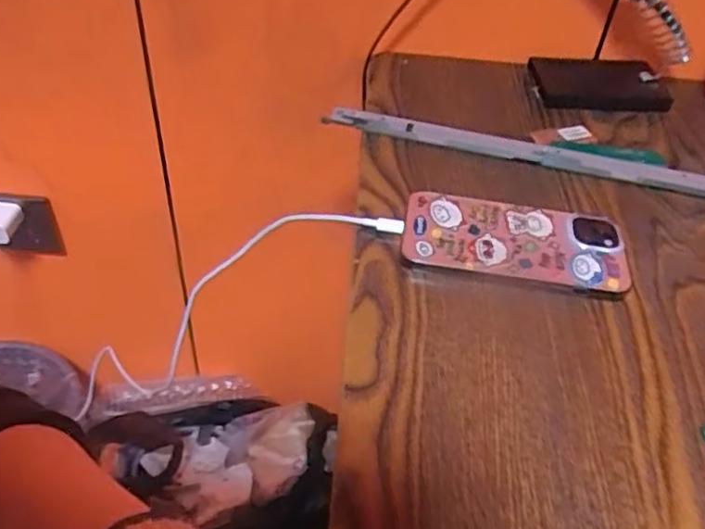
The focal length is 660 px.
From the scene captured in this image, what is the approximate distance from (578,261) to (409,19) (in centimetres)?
27.1

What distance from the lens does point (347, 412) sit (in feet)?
1.125

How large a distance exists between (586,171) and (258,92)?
13.53 inches

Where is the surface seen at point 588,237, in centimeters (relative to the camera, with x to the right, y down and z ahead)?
(15.5, -1.8, 42.6)

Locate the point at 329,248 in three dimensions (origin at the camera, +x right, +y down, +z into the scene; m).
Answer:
(-0.032, -0.022, 0.922)

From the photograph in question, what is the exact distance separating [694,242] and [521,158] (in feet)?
0.437

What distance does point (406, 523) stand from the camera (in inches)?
11.97

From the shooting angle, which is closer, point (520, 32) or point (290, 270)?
point (520, 32)

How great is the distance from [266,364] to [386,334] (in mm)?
742

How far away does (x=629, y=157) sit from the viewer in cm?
48.8

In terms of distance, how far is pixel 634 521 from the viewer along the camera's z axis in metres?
0.306

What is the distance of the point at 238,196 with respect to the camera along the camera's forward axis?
2.827 ft

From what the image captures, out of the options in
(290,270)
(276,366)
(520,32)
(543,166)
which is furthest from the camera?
(276,366)

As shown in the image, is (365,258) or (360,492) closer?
(360,492)

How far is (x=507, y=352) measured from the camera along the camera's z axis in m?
0.370

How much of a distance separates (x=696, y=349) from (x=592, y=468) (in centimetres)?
11.1

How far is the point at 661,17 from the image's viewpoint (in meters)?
0.513

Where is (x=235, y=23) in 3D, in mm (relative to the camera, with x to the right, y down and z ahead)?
(-97, -200, 544)

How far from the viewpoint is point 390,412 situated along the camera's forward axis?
34.1cm

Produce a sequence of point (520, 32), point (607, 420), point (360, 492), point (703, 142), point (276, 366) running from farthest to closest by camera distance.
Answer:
point (276, 366), point (520, 32), point (703, 142), point (607, 420), point (360, 492)

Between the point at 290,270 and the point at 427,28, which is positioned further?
the point at 290,270

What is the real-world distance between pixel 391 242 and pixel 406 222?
1.8 centimetres

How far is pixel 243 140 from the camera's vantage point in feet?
2.492
